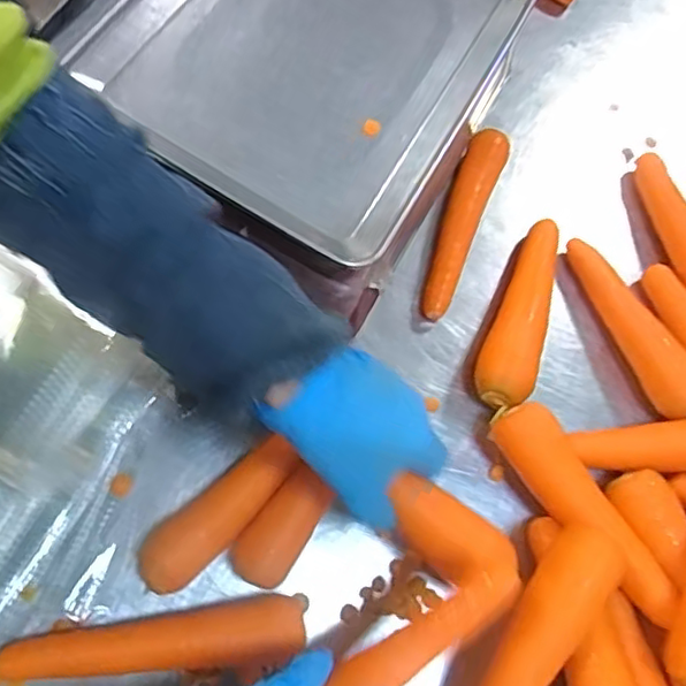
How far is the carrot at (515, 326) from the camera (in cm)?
53.5
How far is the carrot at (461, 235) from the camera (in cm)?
56.5
